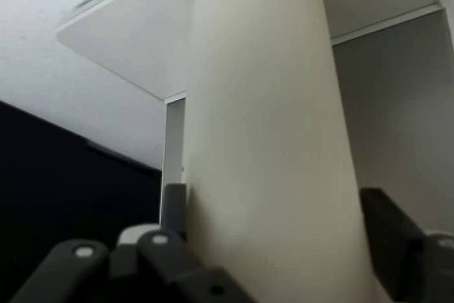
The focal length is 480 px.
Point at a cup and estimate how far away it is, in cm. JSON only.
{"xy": [268, 98], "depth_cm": 16.2}
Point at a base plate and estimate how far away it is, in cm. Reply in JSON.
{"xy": [135, 33], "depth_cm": 25.7}
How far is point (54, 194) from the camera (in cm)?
40.6
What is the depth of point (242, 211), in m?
0.15
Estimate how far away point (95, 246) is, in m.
0.12
